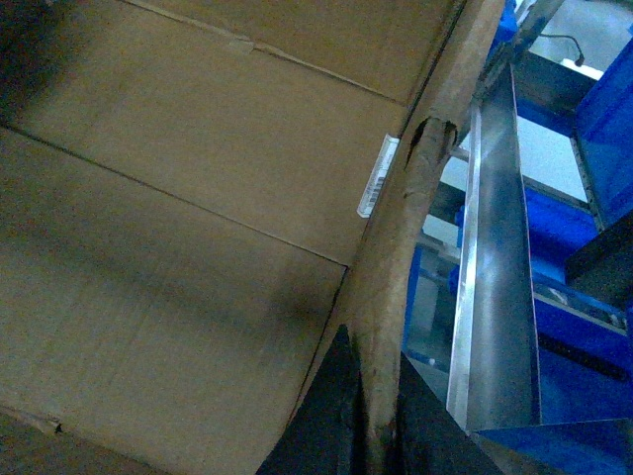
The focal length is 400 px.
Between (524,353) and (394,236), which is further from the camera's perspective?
(524,353)

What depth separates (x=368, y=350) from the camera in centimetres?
7.8

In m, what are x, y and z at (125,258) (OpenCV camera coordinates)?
(-0.125, 0.008, 0.247)

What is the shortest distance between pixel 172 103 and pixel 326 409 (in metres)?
0.283

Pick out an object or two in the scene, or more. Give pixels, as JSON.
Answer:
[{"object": "white sticker", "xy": [378, 176]}]

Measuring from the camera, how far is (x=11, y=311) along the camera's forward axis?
0.229 metres

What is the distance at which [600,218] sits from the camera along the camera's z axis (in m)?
0.577

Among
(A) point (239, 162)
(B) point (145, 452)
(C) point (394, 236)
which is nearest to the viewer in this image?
(C) point (394, 236)

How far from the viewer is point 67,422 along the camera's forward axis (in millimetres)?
214

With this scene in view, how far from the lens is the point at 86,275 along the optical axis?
24.0 cm

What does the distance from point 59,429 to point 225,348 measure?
0.095 meters

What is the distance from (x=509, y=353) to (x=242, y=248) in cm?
22.8

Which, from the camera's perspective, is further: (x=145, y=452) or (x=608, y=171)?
(x=608, y=171)

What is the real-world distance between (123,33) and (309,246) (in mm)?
228

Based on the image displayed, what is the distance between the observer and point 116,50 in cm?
30.2

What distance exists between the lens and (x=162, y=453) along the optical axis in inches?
8.48

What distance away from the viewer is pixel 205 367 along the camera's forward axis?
0.761ft

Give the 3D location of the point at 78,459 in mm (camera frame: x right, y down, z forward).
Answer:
(-124, 109, 200)
